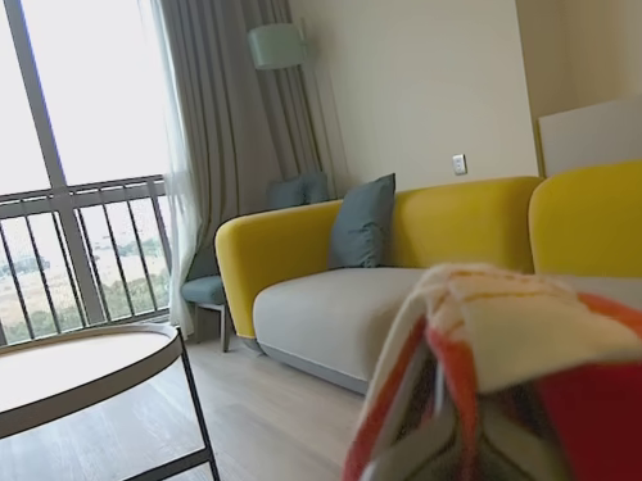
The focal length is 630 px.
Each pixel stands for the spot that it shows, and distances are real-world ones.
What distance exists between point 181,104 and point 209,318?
1092mm

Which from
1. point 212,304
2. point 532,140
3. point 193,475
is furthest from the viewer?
point 212,304

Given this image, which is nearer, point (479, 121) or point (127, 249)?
point (479, 121)

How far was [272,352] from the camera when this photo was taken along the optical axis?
2631 mm

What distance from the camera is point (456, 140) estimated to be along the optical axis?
266.0 centimetres

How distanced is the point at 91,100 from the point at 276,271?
136.5cm

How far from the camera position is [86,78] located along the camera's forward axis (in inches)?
136.00

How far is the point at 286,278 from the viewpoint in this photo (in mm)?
2852

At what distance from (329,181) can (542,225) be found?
1.714 m

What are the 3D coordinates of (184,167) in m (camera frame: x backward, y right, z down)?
(-3.465, -0.664, -0.367)

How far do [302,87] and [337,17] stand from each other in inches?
20.02

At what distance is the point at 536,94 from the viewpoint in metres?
2.227

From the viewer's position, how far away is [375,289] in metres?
2.065

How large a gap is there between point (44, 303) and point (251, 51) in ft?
5.289

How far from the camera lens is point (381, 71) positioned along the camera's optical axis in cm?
306.0

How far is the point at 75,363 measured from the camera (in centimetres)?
138.7

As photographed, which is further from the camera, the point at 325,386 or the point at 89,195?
the point at 89,195

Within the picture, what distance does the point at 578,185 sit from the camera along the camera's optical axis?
177.1cm

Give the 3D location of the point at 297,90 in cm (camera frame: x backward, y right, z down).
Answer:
(-368.7, -12.0, -83.8)

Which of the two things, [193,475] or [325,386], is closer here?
[193,475]

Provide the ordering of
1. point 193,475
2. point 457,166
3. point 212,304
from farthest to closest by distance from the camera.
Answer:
point 212,304, point 457,166, point 193,475

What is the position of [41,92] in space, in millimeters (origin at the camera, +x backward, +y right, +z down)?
(-3357, -1264, -686)

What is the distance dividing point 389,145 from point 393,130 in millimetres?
89
